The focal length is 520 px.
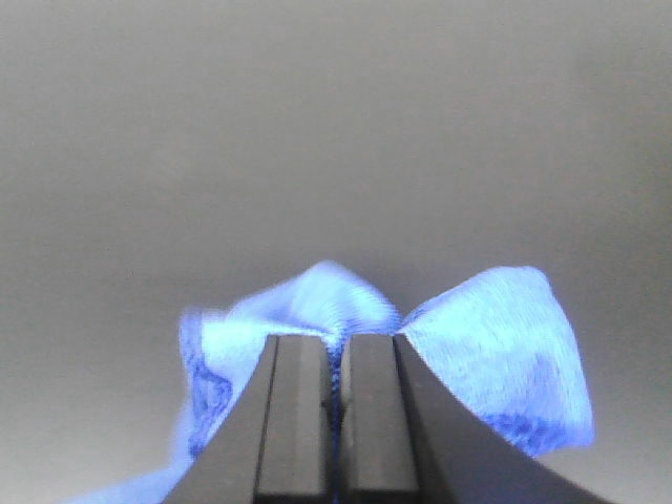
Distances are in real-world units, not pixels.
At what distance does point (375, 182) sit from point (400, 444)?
18.1 cm

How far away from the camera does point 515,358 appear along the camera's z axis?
186 millimetres

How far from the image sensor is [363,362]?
0.099 m

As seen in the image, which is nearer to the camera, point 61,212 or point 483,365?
point 483,365

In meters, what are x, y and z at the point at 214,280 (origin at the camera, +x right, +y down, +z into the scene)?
(-0.053, 0.021, 0.231)

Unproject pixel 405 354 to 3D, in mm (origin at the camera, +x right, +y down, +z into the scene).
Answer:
(14, 24, 102)

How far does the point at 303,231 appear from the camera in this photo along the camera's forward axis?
0.789 ft

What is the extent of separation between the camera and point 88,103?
0.883ft

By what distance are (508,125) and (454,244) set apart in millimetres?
74

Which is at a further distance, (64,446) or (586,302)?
(586,302)

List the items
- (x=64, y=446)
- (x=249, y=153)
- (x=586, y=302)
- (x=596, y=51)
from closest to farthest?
(x=64, y=446)
(x=586, y=302)
(x=249, y=153)
(x=596, y=51)

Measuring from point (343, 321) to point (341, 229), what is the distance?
102 millimetres

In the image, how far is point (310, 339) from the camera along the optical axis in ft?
0.357

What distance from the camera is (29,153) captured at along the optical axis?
0.842 ft

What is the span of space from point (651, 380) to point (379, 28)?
0.717 feet

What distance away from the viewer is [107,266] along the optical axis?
233mm

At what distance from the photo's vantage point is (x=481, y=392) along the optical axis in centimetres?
17.5

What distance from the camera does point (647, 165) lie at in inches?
10.09

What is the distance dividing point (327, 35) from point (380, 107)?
0.057 meters

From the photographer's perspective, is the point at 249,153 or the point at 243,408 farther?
the point at 249,153

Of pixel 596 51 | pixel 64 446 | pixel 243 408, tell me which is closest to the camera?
pixel 243 408

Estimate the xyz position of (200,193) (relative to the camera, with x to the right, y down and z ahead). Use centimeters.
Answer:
(-6.4, -2.0, 24.8)

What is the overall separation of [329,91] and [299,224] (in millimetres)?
78
